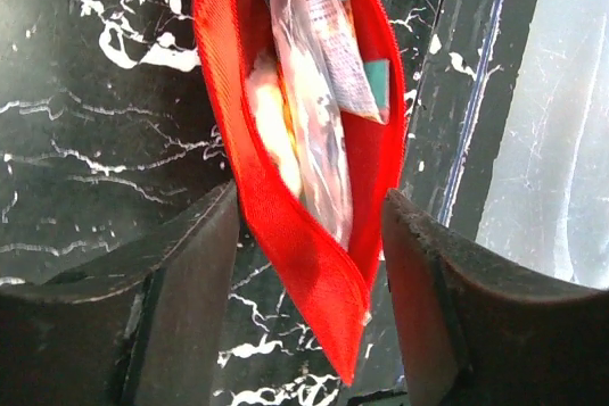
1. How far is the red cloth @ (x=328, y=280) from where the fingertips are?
33 mm
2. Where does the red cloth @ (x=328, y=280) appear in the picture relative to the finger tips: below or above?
below
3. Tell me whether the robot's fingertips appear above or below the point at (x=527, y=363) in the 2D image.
above
